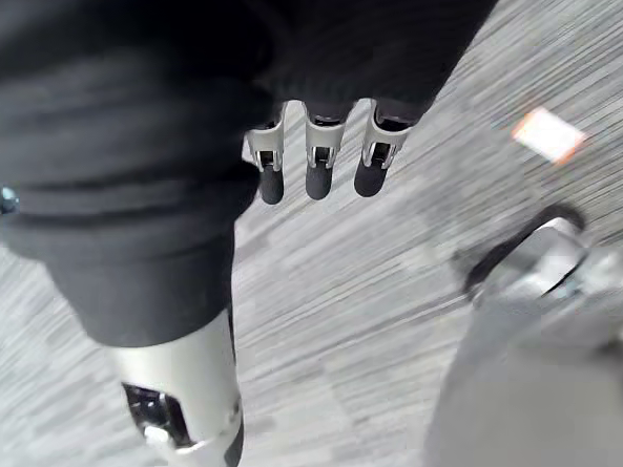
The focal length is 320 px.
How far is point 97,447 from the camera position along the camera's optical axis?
1240mm

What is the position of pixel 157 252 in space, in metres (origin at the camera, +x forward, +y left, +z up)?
(0.061, 0.031, -0.004)

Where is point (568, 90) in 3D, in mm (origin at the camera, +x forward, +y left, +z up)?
(512, -398, 221)

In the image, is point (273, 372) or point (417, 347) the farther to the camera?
point (273, 372)

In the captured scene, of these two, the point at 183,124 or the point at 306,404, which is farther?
the point at 306,404

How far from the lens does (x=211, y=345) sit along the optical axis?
8.1 centimetres

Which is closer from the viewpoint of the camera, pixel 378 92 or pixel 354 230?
pixel 378 92

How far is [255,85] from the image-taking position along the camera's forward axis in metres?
0.062

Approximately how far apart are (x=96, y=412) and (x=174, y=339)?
5.197 ft

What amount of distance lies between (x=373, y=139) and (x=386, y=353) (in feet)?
2.087

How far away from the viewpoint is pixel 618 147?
495 millimetres

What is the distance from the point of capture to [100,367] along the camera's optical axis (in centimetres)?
116.9

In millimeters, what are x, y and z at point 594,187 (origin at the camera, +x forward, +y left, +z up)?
(511, -437, 71)

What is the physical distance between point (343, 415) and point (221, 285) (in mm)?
793

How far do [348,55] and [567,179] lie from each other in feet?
1.990

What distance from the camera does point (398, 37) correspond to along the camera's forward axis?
0.065 meters

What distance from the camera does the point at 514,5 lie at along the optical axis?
1.735 feet

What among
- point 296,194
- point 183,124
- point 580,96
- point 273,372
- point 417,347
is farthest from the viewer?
point 273,372

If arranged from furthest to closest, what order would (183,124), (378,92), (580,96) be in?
1. (580,96)
2. (378,92)
3. (183,124)

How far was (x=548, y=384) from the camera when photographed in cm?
21.3

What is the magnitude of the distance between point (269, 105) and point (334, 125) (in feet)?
0.252

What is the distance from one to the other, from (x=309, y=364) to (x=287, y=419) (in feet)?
0.596

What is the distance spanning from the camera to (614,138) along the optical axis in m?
0.496
